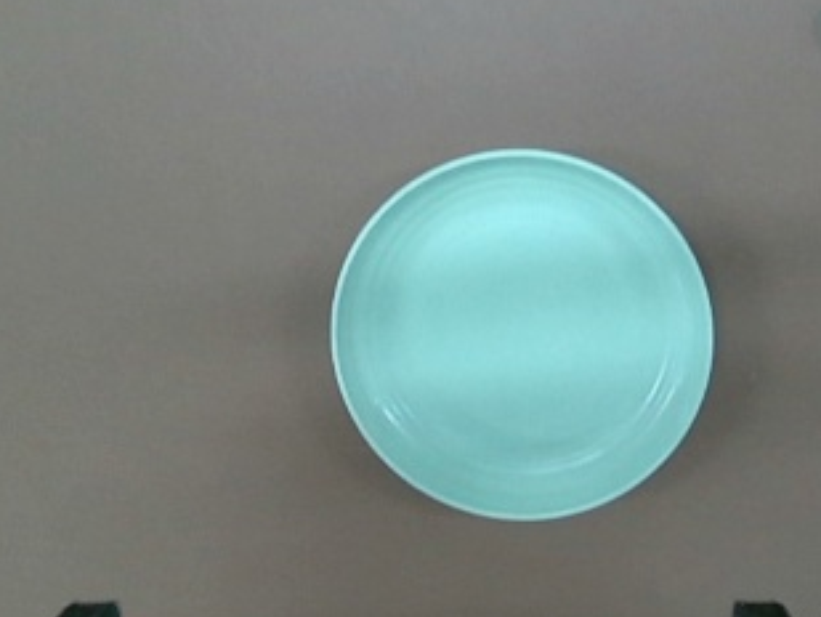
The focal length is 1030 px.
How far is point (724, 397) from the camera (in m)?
0.556
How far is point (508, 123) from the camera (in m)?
0.536
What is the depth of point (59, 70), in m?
0.542
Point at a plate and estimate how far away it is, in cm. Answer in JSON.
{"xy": [519, 301], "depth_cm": 54.7}
